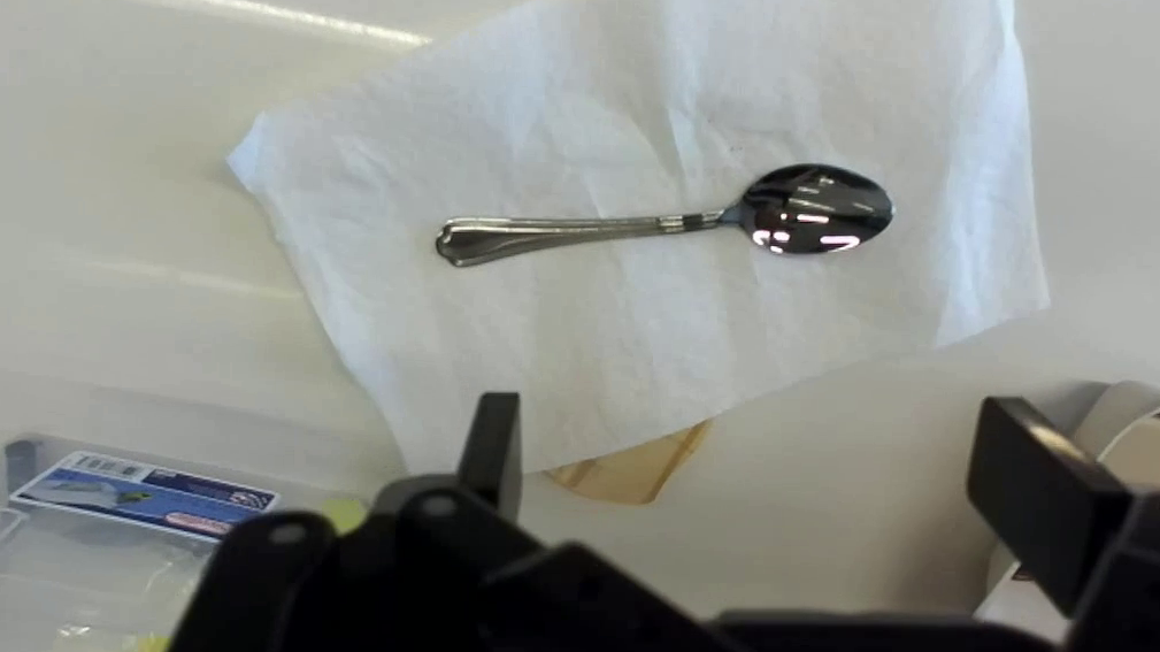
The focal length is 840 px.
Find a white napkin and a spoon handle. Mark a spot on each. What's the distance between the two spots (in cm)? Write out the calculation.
White napkin: pixel (801, 39), depth ≈ 29.5 cm
Spoon handle: pixel (479, 238), depth ≈ 32.9 cm
Difference in the image plane ≈ 13.4 cm
Depth difference = 32.9 − 29.5 = 3.4 cm
Total distance = √(difference in the image plane² + depth difference²) = √(13.4² + 3.4²) = 13.8 cm
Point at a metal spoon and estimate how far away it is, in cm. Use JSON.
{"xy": [812, 209], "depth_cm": 30.5}
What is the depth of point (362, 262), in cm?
33.5
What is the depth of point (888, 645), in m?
0.091
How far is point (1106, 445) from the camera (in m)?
0.325
